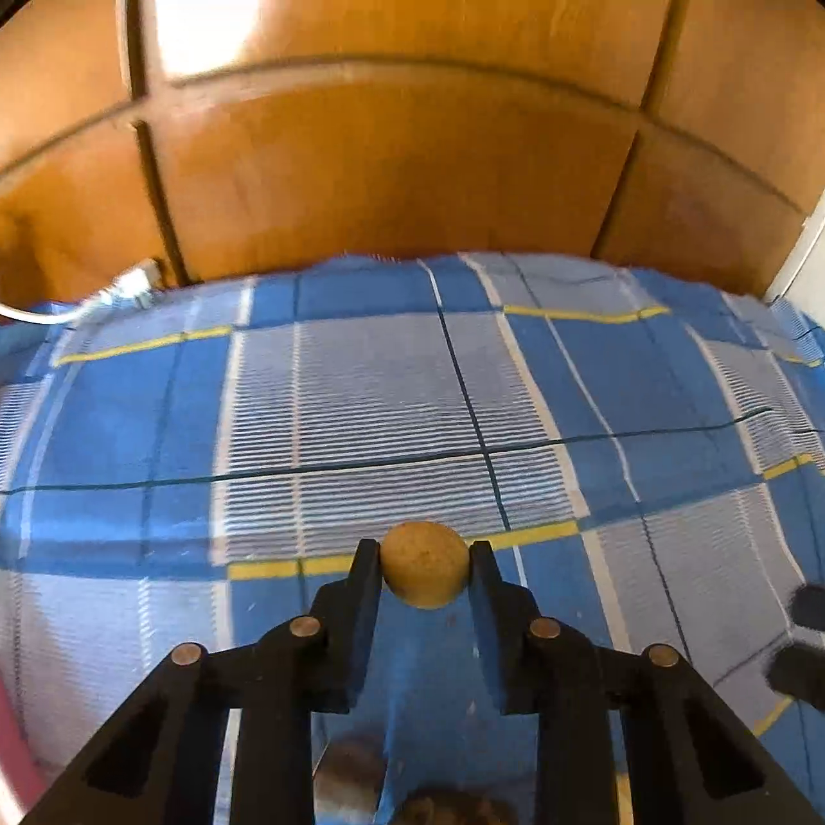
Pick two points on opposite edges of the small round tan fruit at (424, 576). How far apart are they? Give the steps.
Physical size ~ 2.5 cm
Endpoints: (424, 520), (424, 609)
Size in pixels = 609 - 520 = 89 px
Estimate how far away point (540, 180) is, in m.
0.264
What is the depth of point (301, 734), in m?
0.046
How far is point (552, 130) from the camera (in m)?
0.222
